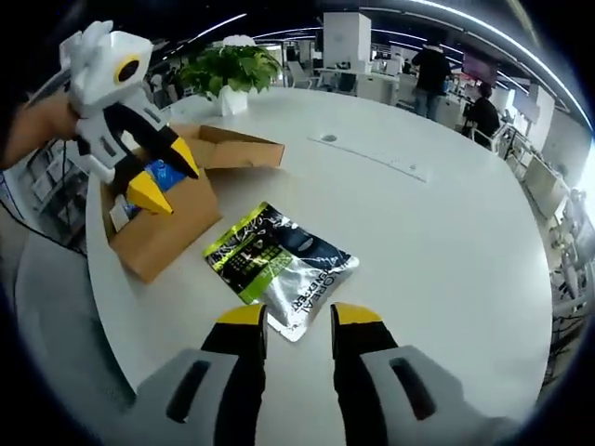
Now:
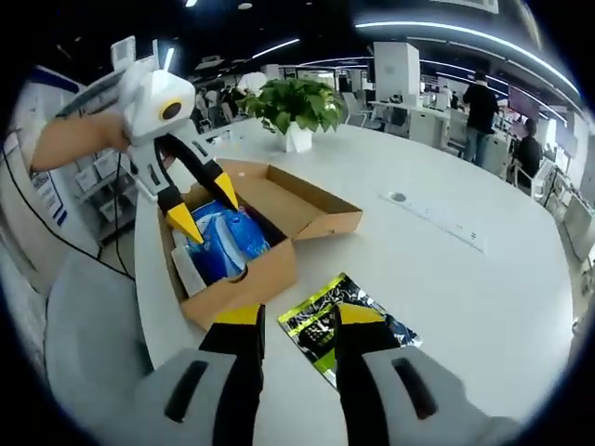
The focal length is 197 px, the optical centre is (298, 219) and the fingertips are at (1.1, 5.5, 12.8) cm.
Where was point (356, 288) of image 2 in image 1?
[279, 215]
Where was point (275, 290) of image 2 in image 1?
[202, 227]
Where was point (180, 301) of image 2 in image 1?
[110, 240]
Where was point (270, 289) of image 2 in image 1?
[195, 225]
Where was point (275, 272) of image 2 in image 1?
[197, 207]
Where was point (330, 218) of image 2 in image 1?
[241, 147]
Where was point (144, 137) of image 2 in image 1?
[96, 106]
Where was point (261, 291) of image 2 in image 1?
[187, 225]
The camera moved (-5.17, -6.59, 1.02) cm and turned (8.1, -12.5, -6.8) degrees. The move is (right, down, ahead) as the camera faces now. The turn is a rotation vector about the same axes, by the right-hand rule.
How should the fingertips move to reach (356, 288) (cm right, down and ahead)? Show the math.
Match in image 1: (279, 215)
Lens distortion: too large to triangulate
Estimated depth ≈ 26.3 cm
Right of the camera ≈ 8.4 cm
Down from the camera ≈ 10.0 cm
From the fingertips = (right, down, depth) - fingertips = (8.4, 10.0, 26.3) - (1.1, 5.5, 12.8) = (7.3, 4.5, 13.5) cm
Between the fingers? no
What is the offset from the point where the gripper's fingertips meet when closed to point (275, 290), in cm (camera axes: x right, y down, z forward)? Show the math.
Match in image 1: (202, 227)
Lens distortion: too large to triangulate
Estimated depth ≈ 26.1 cm
Right of the camera ≈ -3.2 cm
Down from the camera ≈ 10.0 cm
From the fingertips = (right, down, depth) - fingertips = (-3.2, 10.0, 26.1) - (1.1, 5.5, 12.8) = (-4.3, 4.5, 13.3) cm
Between the fingers? no
